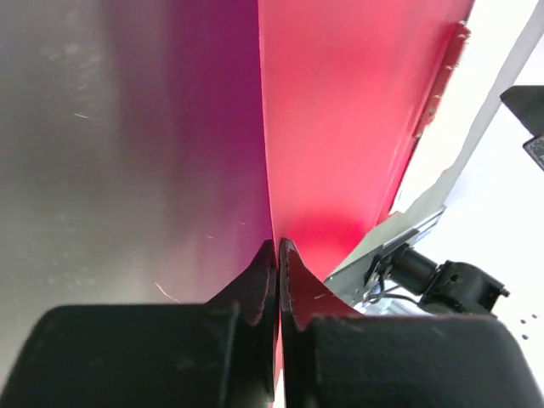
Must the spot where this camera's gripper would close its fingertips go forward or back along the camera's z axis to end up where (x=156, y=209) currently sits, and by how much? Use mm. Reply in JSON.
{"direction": "back", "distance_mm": 25}

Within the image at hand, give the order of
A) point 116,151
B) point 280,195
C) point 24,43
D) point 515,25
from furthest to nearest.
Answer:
point 515,25 > point 280,195 > point 116,151 > point 24,43

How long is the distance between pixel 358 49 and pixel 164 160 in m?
0.116

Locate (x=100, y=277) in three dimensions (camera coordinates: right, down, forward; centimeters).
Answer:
(-6.4, 2.7, 12.0)

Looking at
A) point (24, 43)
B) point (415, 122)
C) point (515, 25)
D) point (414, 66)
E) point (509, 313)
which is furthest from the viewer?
point (509, 313)

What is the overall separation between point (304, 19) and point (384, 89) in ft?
0.342

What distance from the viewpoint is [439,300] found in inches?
18.46

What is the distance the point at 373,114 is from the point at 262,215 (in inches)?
4.19

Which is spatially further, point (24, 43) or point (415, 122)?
point (415, 122)

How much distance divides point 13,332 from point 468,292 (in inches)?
19.67

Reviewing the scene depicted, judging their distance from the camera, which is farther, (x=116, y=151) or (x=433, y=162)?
(x=433, y=162)

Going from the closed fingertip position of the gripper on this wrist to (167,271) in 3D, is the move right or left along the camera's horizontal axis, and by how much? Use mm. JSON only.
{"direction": "left", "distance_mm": 49}

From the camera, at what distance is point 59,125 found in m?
0.085

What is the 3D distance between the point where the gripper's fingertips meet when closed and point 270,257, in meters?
0.030

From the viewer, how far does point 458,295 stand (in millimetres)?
452

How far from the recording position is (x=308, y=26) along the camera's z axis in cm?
13.4

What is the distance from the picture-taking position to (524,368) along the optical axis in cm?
3.0

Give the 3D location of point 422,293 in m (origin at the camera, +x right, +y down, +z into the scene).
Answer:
(0.222, 0.135, 0.501)

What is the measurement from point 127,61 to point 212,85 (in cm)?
3.1

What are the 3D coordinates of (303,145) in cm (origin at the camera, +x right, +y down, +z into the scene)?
(1.5, -3.1, 17.7)

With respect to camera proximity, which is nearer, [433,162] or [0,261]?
[0,261]

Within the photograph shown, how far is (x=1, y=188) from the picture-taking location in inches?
3.22

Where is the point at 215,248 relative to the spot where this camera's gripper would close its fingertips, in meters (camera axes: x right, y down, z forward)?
(-0.031, 0.003, 0.015)

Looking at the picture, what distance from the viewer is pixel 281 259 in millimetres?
116

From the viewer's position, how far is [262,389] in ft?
0.223

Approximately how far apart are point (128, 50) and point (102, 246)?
6.5cm

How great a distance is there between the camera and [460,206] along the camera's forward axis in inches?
29.59
